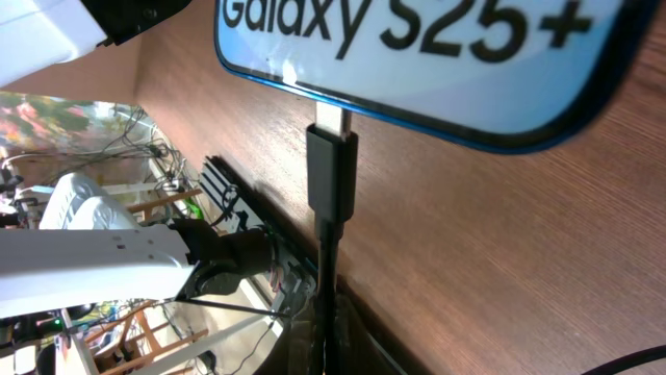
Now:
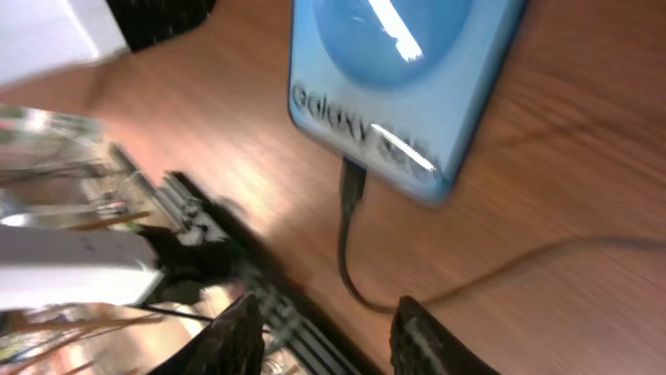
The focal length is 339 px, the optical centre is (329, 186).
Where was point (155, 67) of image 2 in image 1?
[188, 49]
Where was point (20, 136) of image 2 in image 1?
[93, 122]
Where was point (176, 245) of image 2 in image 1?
[211, 236]
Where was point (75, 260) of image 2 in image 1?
[107, 263]
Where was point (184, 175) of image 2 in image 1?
[223, 160]
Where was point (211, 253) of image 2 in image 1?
[248, 243]
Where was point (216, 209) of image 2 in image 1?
[255, 196]
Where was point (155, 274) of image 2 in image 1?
[190, 269]
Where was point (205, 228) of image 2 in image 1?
[245, 215]
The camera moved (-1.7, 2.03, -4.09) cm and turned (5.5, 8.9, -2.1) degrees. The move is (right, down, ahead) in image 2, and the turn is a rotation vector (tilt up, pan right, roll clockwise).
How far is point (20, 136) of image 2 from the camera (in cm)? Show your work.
Same point in image 1: (93, 122)
Lens distortion: small
With the camera's turn undone = (93, 122) rotated by (-5.5, -8.9, 2.1) degrees = (12, 138)
Shift in x = 12 - 20 = -8 px, too small to triangulate
Depth ≈ 235.6 cm
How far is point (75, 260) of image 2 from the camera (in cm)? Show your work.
Same point in image 1: (107, 263)
Lens distortion: small
With the camera's turn undone = (107, 263) rotated by (-5.5, -8.9, 2.1) degrees = (10, 300)
Shift in x = 10 - 75 = -65 px
Pixels from centre = 10 - 329 = -319 px
Depth = (focal length · move right - pixels from centre · move ahead) / shift = (339 · (-1.7) - (-319) · (-4.09)) / (-65) = (-576.3 - 1304.71) / (-65) = -1881.01 / (-65) = 28.9 cm
